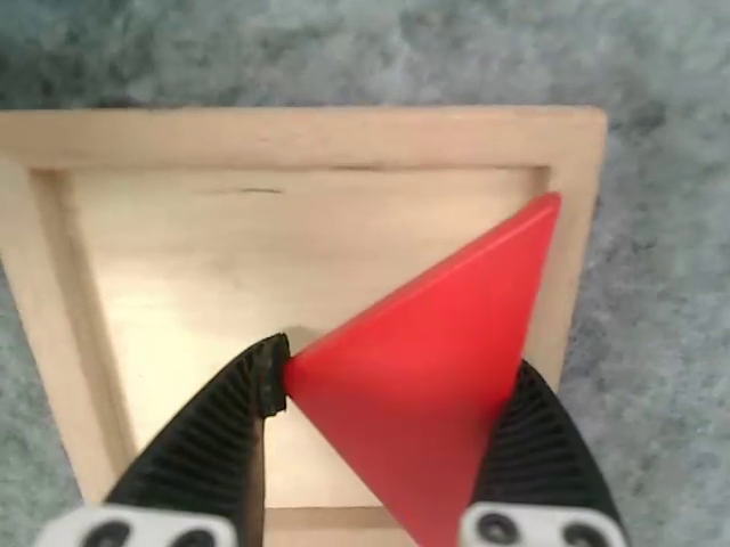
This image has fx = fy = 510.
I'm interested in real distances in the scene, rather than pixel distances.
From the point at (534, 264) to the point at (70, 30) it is 11 centimetres.
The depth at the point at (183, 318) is 13 centimetres.
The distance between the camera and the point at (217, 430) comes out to 9 centimetres.
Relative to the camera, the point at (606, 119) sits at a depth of 11 centimetres.
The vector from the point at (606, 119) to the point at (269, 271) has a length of 8 centimetres.
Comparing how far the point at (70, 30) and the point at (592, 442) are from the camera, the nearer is the point at (70, 30).
